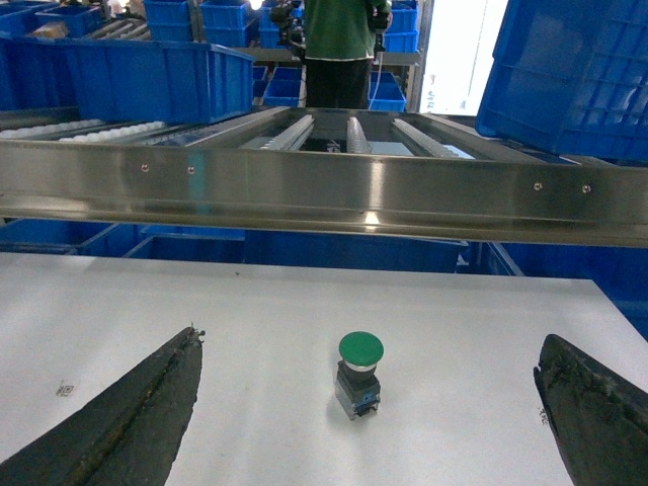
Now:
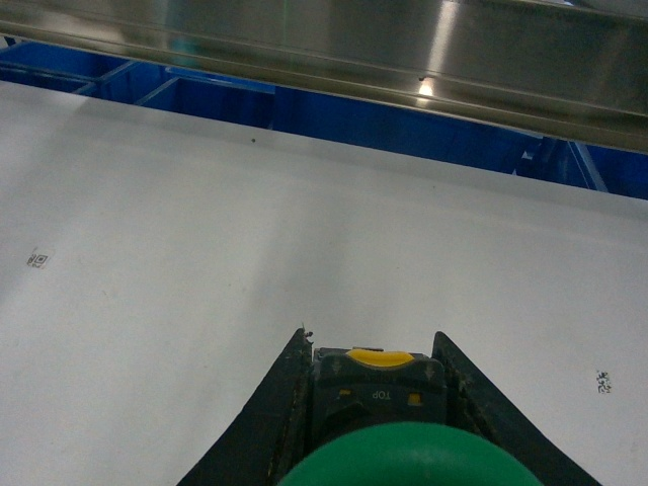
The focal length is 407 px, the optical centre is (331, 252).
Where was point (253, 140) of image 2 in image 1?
[237, 273]
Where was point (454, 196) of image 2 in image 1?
[404, 295]
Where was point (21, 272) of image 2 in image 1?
[53, 402]
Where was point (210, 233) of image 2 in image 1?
[211, 349]
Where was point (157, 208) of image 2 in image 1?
[164, 335]
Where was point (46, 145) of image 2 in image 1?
[64, 298]
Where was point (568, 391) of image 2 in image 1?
[520, 430]
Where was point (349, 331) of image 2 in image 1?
[338, 409]
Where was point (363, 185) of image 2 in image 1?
[331, 296]
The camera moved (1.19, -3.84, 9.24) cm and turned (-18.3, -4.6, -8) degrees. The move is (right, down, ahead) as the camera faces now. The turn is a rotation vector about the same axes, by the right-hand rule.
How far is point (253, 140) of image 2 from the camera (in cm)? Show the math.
Same point in image 1: (237, 273)
Lens distortion: small
With the camera's turn undone = (237, 273) rotated by (18.3, 4.6, 8) degrees = (275, 130)
Shift in x = 275 − 253 = 22 px
Pixels from centre = 275 − 331 = -56 px
Depth = (focal length × move right − pixels from centre × move ahead) / shift = (407 × 1.19 − (-56) × 9.24) / 22 = (484.33 − (-517.44)) / 22 = 1001.77 / 22 = 45.5 cm
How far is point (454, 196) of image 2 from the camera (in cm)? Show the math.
Same point in image 1: (404, 295)
Lens distortion: small
With the camera's turn undone = (404, 295) rotated by (18.3, 4.6, 8) degrees = (442, 176)
Shift in y = 176 − 196 = -20 px
Pixels from centre = 176 − 252 = -76 px
Depth = (focal length × move down − pixels from centre × move ahead) / shift = (407 × (-3.84) − (-76) × 9.24) / (-20) = (-1562.88 − (-702.24)) / (-20) = -860.64 / (-20) = 43.0 cm
